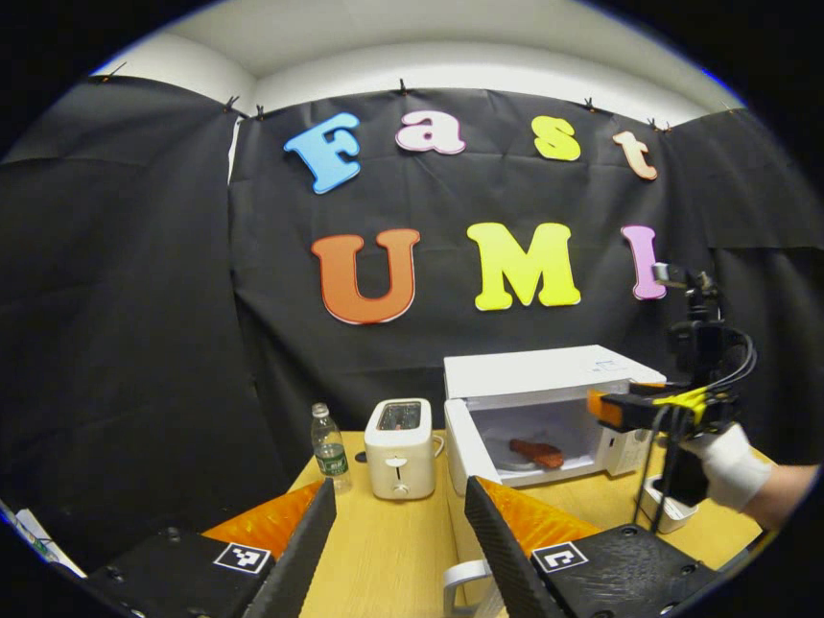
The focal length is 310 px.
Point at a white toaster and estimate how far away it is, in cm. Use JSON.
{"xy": [398, 449], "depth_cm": 47.2}
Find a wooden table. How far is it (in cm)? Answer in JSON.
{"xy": [392, 575], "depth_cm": 32.1}
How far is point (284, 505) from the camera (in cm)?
10.7
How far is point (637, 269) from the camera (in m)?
0.77
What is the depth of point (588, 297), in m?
0.82
